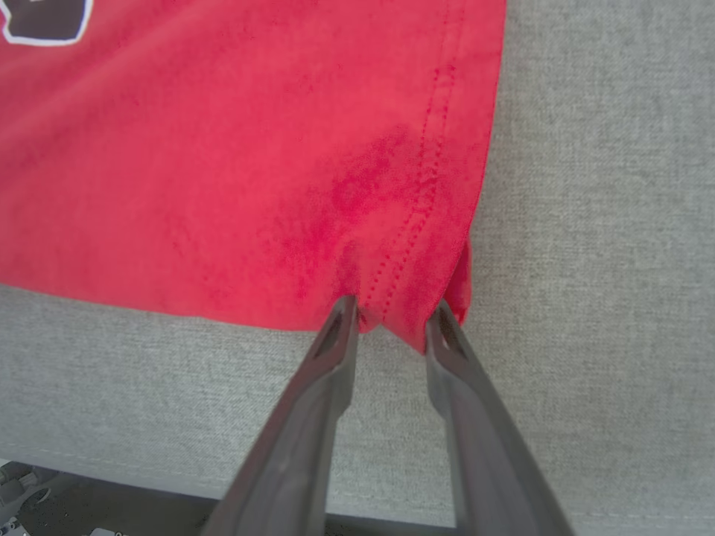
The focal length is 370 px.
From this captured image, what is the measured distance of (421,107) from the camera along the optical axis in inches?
3.95

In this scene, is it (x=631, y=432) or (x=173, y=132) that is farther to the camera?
(x=173, y=132)

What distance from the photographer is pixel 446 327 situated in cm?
8.6

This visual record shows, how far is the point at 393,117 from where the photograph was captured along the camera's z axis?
10.2 cm

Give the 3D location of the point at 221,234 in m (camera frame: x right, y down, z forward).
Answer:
(-0.041, -0.010, 0.117)

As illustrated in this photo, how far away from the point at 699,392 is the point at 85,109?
20.8cm

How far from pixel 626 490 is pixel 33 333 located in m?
0.207

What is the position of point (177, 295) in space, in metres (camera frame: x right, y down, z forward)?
(-0.057, 0.009, 0.124)

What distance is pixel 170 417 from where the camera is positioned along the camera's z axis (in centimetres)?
13.3

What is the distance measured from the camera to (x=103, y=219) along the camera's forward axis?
126 mm

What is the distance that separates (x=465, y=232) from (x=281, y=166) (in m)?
0.057

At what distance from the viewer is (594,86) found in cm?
9.5

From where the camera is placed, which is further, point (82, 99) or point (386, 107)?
point (82, 99)

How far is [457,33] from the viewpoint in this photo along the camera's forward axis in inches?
3.92

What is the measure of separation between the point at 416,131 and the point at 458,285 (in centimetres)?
4.4

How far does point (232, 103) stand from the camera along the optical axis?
0.381ft

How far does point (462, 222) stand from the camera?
3.79 inches

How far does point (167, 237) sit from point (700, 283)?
0.157 metres

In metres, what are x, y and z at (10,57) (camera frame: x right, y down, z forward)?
(-0.121, -0.073, 0.134)

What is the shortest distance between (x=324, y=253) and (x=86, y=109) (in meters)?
0.093
